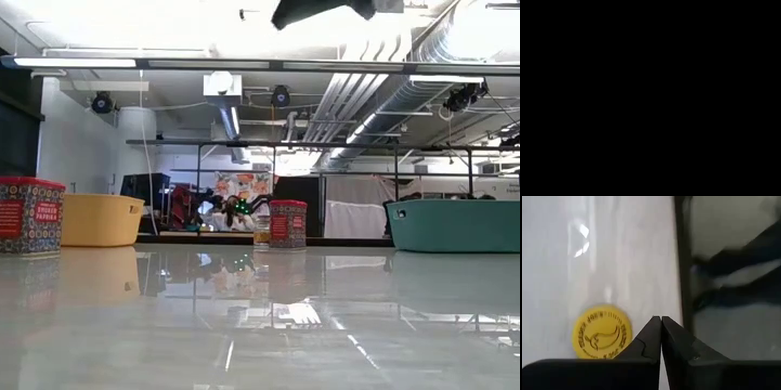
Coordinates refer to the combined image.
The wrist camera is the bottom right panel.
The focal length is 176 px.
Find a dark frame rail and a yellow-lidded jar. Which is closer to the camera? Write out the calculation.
Dark frame rail: pixel (683, 260), depth ≈ 29.4 cm
Yellow-lidded jar: pixel (602, 338), depth ≈ 14.1 cm
Depths: 14.1 < 29.4
Closer to the camera: yellow-lidded jar
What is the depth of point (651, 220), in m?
0.29
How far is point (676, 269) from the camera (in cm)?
29.1
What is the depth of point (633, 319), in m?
0.26
